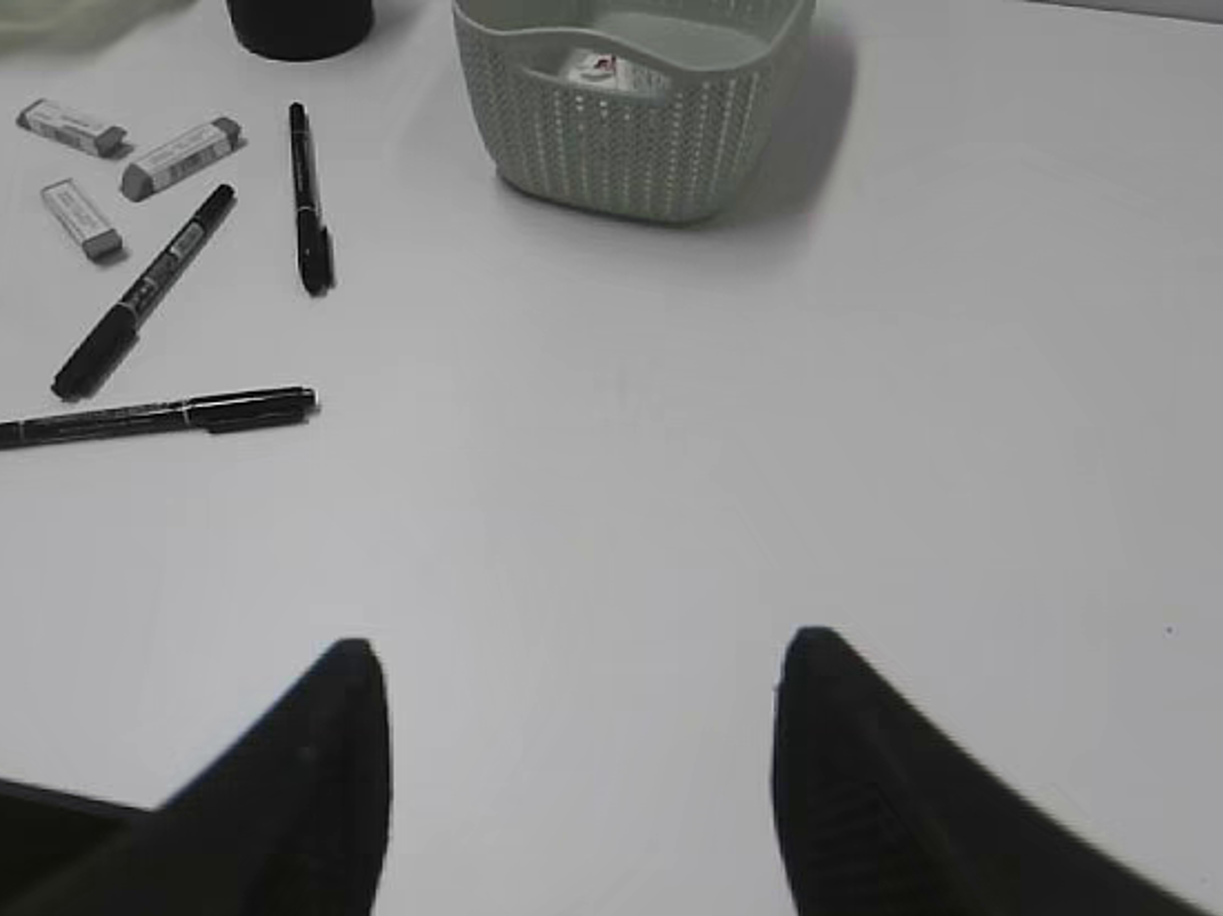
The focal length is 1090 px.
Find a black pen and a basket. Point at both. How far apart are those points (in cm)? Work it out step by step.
Black pen: at (101, 350), depth ≈ 45.1 cm
Basket: at (630, 110), depth ≈ 45.9 cm
Offset in the image plane ≈ 24.0 cm
Depth offset = 45.9 − 45.1 = 0.8 cm
Straight-line distance = √(offset in the image plane² + depth offset²) = √(24.0² + 0.8²) = 24.0 cm
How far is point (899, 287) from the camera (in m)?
0.487
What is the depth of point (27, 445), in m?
0.429
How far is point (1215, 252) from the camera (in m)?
0.503
